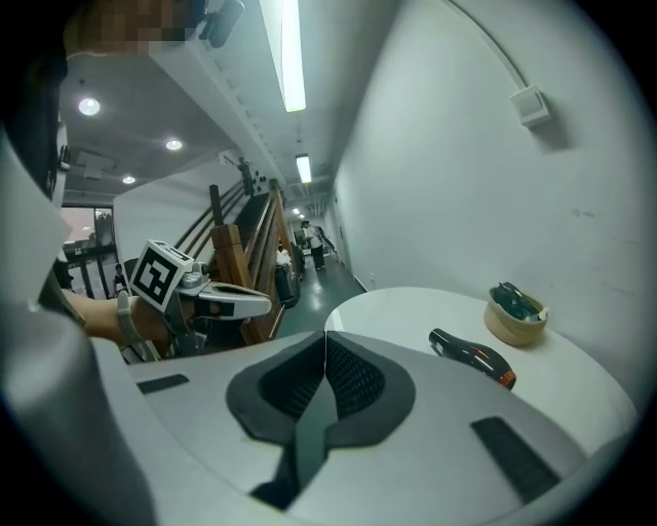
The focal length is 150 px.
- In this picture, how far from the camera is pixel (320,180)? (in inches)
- 146.2 inches.
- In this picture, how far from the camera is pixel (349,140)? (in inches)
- 66.1 inches.
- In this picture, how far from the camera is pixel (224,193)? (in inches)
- 131.5 inches.
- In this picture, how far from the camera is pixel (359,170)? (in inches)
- 64.3 inches.
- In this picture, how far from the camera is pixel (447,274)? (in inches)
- 26.1 inches.
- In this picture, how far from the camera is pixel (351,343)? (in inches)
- 3.4 inches.
